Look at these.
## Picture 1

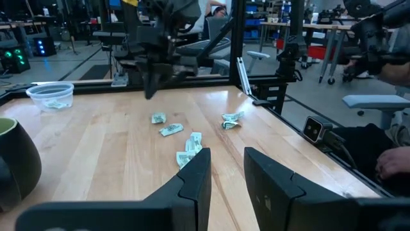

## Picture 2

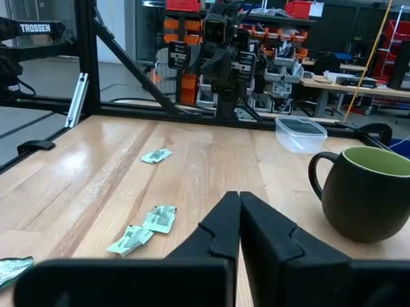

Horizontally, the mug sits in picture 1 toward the left.
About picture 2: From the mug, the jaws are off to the left as seen in the photo.
